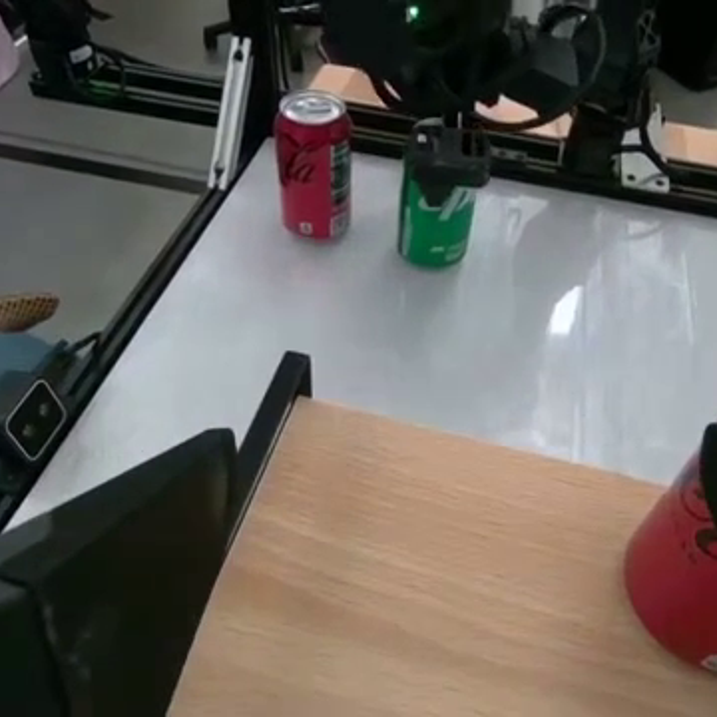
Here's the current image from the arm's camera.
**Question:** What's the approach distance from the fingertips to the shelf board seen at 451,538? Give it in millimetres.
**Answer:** 130 mm

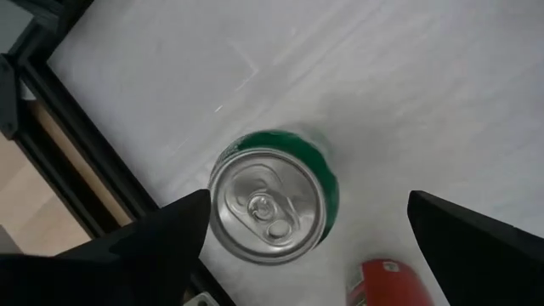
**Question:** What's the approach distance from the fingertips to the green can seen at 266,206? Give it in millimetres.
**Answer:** 8 mm

